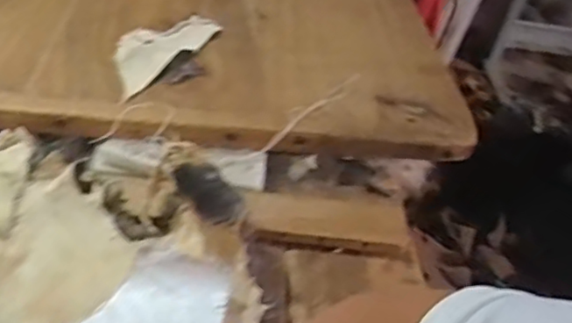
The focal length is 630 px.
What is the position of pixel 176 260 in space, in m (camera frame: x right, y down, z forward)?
(-0.078, 0.070, 0.446)

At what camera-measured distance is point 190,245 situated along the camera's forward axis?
489 mm

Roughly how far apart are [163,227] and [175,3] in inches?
13.95

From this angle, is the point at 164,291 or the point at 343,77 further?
the point at 343,77

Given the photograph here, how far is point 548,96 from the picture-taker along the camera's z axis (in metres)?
2.684

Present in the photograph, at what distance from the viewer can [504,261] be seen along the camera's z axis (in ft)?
6.285

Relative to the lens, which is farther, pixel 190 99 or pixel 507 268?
pixel 507 268

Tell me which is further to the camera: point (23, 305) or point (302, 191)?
point (302, 191)

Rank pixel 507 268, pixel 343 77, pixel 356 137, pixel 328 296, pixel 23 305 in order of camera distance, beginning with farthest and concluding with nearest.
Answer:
pixel 507 268, pixel 343 77, pixel 356 137, pixel 328 296, pixel 23 305

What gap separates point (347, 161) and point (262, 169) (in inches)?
3.31

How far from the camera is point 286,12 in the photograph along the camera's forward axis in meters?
0.753

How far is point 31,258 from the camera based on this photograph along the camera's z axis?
454 millimetres

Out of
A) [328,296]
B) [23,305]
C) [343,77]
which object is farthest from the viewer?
[343,77]

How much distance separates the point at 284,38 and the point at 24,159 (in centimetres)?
32.3

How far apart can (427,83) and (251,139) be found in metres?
0.200

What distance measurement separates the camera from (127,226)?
49.1cm

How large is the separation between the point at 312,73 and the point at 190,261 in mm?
278

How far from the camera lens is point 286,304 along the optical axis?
1.607 feet

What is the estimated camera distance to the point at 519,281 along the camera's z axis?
1.911 m

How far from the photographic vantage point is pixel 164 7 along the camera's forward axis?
747 millimetres

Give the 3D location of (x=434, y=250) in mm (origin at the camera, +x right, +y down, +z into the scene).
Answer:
(395, 239, 1833)

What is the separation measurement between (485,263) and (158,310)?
62.21 inches

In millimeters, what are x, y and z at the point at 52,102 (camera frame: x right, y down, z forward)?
(-219, -55, 566)
